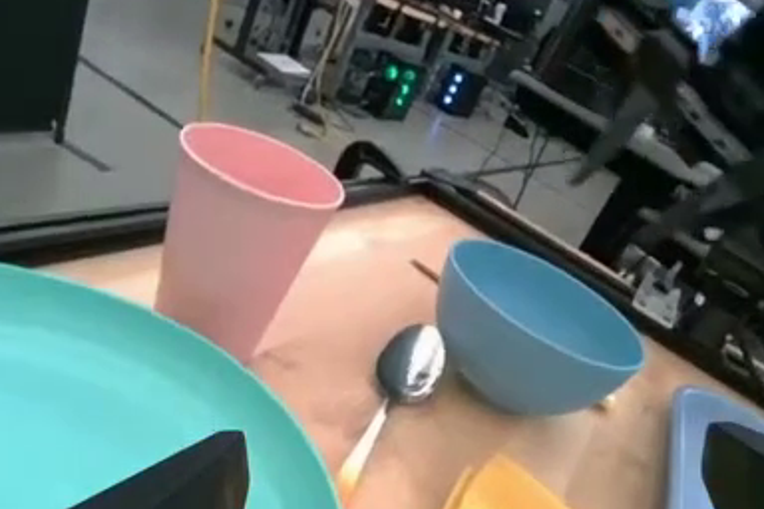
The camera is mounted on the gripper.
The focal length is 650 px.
For someone behind the camera facing the same way, is the bowl at <546, 348> on their left-hand side?
Answer: no
Would turning the camera to the left make the bowl at <546, 348> drift toward the edge of the frame?
Answer: yes
